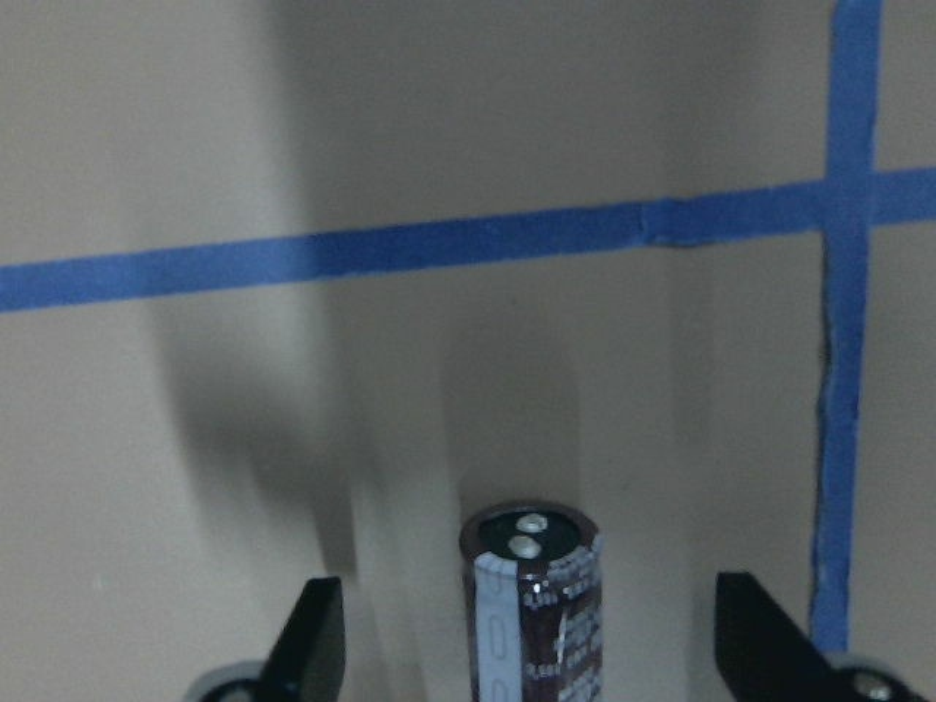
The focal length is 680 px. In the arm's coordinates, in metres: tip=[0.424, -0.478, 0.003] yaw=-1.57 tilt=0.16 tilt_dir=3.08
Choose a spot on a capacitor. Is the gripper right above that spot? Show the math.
Capacitor: at (531, 552)
Where the gripper would land: (524, 596)
Offset right in the picture ≈ 0.000 m
Offset up in the picture ≈ 0.022 m
Picture right, in the arm's axes = (cos(yaw), sin(yaw)) = (cos(-1.57), sin(-1.57)) = (0.001, -1.000)
Picture up, in the arm's axes = (-sin(yaw), cos(yaw)) = (1.000, 0.001)
Move = offset right * picture right + offset up * picture up = 0.000 * (0.001, -1.000) + 0.022 * (1.000, 0.001) = (0.022, 0.000) m
New position = tip + move = (0.424, -0.478) + (0.022, 0.000) = (0.446, -0.478) m
Distance to move = sqrt(0.022^2 + 0.000^2) = 0.022 m
Lined up (within 0.02 m)? 0.022 >= 0.02, so no
